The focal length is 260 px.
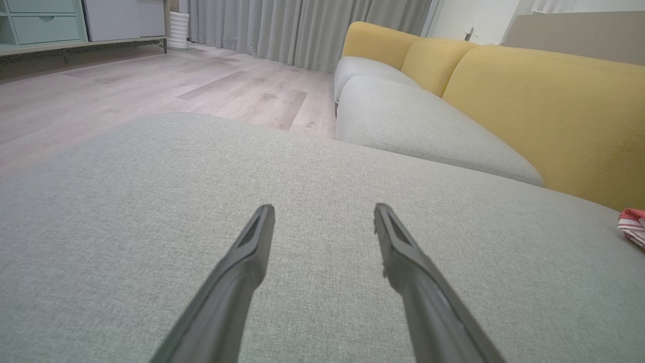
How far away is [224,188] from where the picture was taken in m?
0.278

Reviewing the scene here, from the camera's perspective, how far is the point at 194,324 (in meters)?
0.055

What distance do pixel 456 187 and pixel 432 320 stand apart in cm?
37.4

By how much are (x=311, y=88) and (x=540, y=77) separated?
1972 millimetres

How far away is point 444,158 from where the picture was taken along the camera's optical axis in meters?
0.660

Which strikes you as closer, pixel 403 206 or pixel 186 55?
pixel 403 206

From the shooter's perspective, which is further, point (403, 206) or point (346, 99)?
point (346, 99)

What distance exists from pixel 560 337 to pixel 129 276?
357 millimetres

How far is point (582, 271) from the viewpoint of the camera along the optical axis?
0.275 m

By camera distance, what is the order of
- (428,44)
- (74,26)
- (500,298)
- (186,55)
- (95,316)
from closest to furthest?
(95,316), (500,298), (74,26), (428,44), (186,55)

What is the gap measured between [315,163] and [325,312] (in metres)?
0.218

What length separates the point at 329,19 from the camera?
326.8 cm

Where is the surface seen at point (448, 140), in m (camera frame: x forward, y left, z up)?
(0.711, -0.353, 0.114)

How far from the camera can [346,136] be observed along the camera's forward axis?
86.1 centimetres

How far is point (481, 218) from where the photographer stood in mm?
322

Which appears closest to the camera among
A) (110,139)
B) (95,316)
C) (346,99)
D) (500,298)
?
(95,316)

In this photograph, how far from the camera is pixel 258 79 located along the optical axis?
2.414 meters

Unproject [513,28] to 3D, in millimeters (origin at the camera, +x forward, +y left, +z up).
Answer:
(1532, -1166, 939)

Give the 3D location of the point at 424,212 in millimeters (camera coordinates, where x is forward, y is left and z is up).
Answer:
(309, -124, -38)

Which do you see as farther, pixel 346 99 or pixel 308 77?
pixel 308 77

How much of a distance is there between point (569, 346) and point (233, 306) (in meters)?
0.291

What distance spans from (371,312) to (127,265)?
0.190 m

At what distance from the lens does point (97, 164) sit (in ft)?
0.930
